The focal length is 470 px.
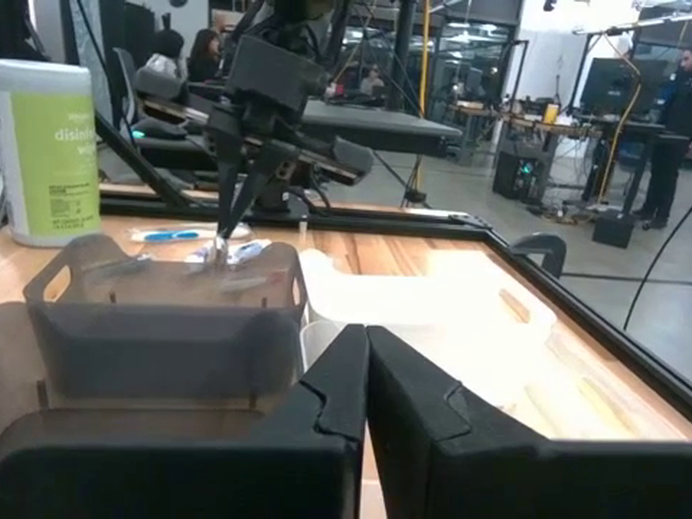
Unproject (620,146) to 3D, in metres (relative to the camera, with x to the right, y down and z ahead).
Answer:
(2.312, -0.954, 3.947)

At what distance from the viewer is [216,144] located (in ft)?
1.12

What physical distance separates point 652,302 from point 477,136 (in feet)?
8.57

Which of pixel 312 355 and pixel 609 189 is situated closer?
pixel 312 355

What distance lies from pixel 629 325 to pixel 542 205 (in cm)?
184.9

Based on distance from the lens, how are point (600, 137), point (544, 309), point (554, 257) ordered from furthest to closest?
point (600, 137) > point (554, 257) > point (544, 309)

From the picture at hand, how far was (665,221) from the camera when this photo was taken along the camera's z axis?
4126 millimetres

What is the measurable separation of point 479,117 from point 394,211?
431.4 centimetres

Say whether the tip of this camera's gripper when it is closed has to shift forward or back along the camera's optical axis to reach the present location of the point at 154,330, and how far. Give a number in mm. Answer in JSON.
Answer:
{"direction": "forward", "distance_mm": 212}

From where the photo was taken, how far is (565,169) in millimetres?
4396

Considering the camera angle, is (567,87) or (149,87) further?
(567,87)

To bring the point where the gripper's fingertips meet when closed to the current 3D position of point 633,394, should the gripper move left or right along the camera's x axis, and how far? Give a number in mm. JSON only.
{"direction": "right", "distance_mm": 260}

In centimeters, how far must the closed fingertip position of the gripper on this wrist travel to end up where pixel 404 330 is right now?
23.5

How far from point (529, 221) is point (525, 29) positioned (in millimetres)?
2056

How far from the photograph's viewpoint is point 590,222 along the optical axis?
13.495ft

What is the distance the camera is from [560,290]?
0.60m

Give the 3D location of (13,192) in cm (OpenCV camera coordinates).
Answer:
(-39.2, -7.9, 52.8)

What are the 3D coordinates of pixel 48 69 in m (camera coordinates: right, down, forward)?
(-0.329, -0.209, 0.496)

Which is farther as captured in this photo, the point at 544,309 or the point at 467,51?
the point at 467,51

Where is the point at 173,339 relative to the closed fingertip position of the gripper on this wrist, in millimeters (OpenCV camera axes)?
(-130, 38, 215)

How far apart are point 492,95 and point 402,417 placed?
198.28 inches

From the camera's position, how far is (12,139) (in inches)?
19.81

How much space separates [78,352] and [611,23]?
17.054 ft

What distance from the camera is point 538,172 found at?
166.50 inches

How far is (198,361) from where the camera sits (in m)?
0.33

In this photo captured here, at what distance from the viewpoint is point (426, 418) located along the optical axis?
2.44 inches

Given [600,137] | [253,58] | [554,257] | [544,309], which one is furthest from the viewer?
[600,137]
